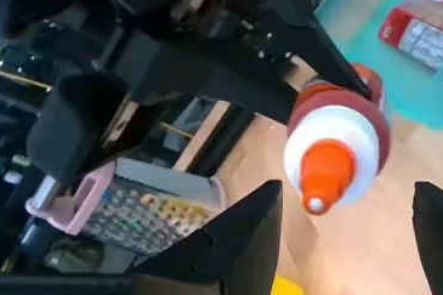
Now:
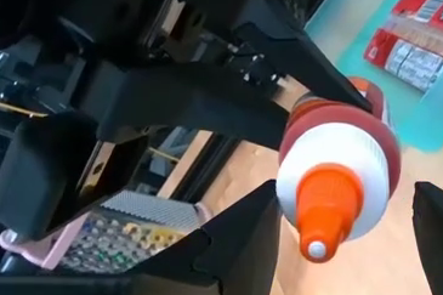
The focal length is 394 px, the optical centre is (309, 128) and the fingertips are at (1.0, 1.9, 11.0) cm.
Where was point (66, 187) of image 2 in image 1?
[95, 138]
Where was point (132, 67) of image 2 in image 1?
[164, 38]
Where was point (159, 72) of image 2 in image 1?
[187, 45]
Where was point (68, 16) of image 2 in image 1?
out of view
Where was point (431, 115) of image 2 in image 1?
[442, 95]
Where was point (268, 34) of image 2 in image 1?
[287, 21]
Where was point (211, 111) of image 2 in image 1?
[230, 84]
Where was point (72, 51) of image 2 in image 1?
[111, 20]
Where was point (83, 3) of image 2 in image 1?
out of view
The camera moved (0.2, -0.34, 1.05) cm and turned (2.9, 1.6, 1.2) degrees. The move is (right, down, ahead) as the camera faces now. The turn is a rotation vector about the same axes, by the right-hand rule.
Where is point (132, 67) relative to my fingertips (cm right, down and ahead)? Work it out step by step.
Match in image 1: (164, 38)
Lens distortion: small
With the camera's turn undone = (164, 38) rotated by (-2.9, -1.6, -1.2) degrees = (151, 61)
Disparity in x = 151 - 132 = 19 px
Pixels from centre = 151 - 309 = -158 px
Depth = (focal length × move right - pixels from centre × move ahead) / disparity = (394 × 0.2 - (-158) × 1.05) / 19 = (78.8 - (-165.9)) / 19 = 244.7 / 19 = 12.9 cm
Right of the camera = (x - centre x) × depth / focal length = (132 - 309) × 12.9 / 394 = -5.8 cm
Down from the camera = (y - centre y) × depth / focal length = (67 - 128) × 12.9 / 394 = -2.0 cm
From the fingertips = (right, down, depth) - fingertips = (-5.8, -2.0, 12.9) - (1.0, 1.9, 11.0) = (-6.8, -3.9, 1.9) cm
Would closing now pinch that exact spot? no
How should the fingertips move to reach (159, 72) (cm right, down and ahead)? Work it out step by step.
Match in image 1: (187, 45)
Lens distortion: small
With the camera's turn undone = (187, 45) rotated by (-2.9, -1.6, -1.2) degrees = (175, 68)
Disparity in x = 175 - 159 = 16 px
Pixels from centre = 175 - 309 = -134 px
Depth = (focal length × move right - pixels from centre × move ahead) / disparity = (394 × 0.2 - (-134) × 1.05) / 16 = (78.8 - (-140.7)) / 16 = 219.5 / 16 = 13.7 cm
Right of the camera = (x - centre x) × depth / focal length = (159 - 309) × 13.7 / 394 = -5.2 cm
Down from the camera = (y - centre y) × depth / focal length = (72 - 128) × 13.7 / 394 = -1.9 cm
From the fingertips = (right, down, depth) - fingertips = (-5.2, -1.9, 13.7) - (1.0, 1.9, 11.0) = (-6.2, -3.8, 2.7) cm
Would closing now pinch that exact spot? no
